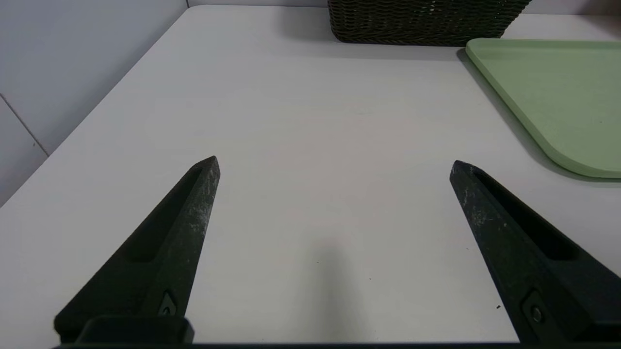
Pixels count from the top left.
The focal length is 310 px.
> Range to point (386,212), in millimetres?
About 223 mm
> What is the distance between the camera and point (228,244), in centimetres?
About 20 cm
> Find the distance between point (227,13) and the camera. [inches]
About 20 in
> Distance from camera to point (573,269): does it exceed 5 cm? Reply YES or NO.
YES
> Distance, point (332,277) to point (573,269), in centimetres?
About 13 cm
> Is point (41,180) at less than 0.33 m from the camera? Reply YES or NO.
YES
